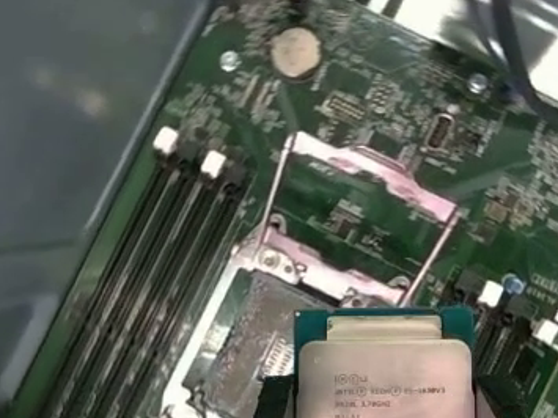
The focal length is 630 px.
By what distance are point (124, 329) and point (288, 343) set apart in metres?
0.067

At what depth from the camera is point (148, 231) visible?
260 mm

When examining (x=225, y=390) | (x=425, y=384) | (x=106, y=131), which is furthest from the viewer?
(x=225, y=390)

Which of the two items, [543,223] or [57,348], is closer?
[543,223]

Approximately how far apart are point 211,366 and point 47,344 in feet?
0.222

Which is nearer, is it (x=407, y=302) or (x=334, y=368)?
(x=334, y=368)

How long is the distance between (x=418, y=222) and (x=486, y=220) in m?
0.027

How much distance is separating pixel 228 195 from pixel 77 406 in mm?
103

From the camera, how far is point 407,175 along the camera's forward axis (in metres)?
0.246

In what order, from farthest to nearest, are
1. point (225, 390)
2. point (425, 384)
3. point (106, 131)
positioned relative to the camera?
point (225, 390), point (106, 131), point (425, 384)

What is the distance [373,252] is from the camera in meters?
0.248

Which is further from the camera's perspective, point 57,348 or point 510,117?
point 57,348

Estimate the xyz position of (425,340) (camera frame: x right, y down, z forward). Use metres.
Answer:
(0.036, 0.033, 0.155)

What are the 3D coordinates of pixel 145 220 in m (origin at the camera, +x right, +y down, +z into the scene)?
(-0.053, 0.004, 0.257)

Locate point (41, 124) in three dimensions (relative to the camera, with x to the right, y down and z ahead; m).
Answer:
(-0.069, -0.025, 0.189)

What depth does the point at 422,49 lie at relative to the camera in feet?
0.805

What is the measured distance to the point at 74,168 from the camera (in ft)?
0.728

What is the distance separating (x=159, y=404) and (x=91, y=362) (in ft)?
0.105

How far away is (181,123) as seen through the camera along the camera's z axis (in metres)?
0.259

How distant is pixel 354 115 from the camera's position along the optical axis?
249mm

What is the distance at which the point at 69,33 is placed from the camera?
178 millimetres

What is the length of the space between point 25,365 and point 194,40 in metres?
0.148

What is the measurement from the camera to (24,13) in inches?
6.12
